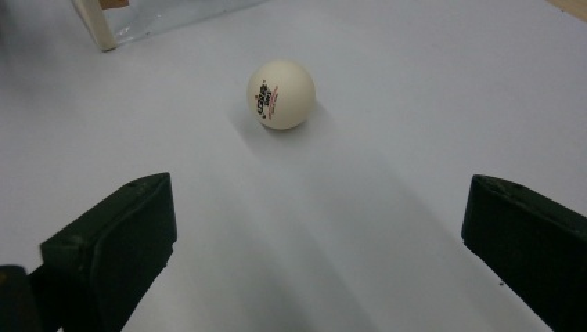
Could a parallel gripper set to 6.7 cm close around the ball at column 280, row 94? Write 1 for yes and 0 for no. 1
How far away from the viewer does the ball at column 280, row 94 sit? 0.159 m
